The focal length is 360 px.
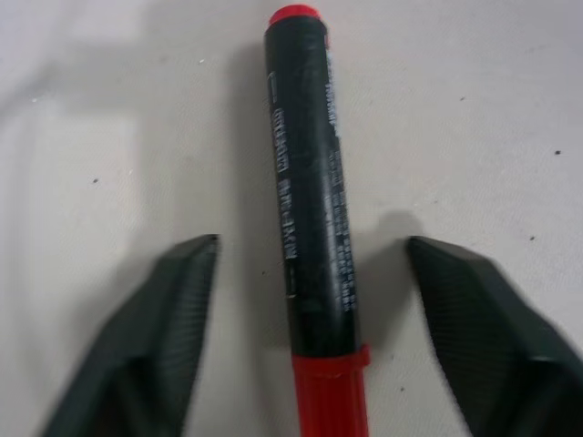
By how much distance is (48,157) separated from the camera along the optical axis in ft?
0.360

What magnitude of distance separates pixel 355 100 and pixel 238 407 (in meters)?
0.095

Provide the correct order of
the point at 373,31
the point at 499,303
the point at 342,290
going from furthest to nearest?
the point at 373,31, the point at 342,290, the point at 499,303

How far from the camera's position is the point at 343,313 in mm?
87

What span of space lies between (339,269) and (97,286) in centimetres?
6.9

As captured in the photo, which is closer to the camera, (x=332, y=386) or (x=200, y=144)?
(x=332, y=386)

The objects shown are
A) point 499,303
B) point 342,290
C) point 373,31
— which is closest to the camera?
point 499,303

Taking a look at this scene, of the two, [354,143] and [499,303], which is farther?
[354,143]

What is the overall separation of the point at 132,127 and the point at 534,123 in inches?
4.86

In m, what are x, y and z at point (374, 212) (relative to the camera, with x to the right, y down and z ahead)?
(0.025, -0.002, 0.105)

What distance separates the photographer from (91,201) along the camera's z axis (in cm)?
10.7

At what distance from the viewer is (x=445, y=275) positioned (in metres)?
0.083

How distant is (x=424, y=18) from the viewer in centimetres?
11.3

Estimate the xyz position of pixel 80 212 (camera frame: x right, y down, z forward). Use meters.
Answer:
(-0.063, -0.002, 0.107)

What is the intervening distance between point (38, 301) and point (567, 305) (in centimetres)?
14.9

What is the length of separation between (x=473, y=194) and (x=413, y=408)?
0.062 metres

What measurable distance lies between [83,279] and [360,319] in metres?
0.080

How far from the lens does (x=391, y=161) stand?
107mm

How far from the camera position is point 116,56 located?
11.5 cm

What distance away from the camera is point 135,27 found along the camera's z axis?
0.116 m

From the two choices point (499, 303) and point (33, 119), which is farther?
point (33, 119)

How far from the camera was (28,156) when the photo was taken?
0.359 feet

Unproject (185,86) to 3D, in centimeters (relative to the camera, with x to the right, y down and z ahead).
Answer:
(-3.3, -4.2, 11.3)
